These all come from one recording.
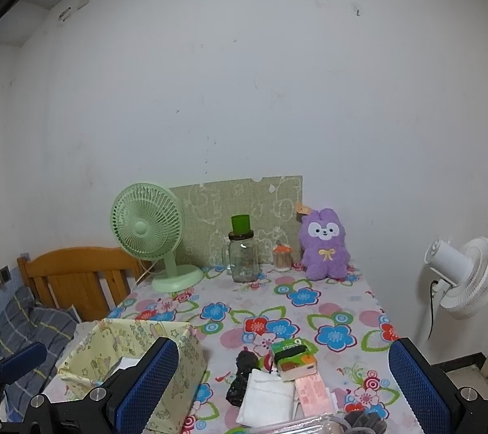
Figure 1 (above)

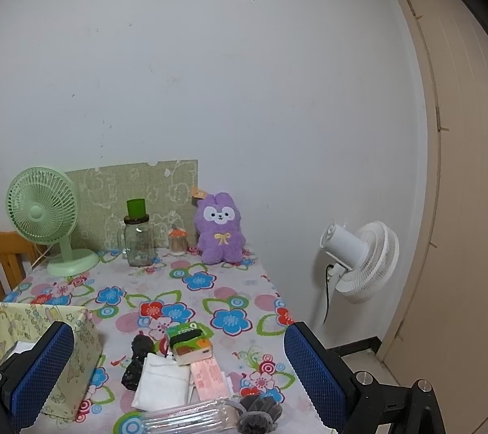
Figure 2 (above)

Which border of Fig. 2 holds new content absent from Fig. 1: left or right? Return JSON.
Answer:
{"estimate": "right"}
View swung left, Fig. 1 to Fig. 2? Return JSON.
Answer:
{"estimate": "no"}
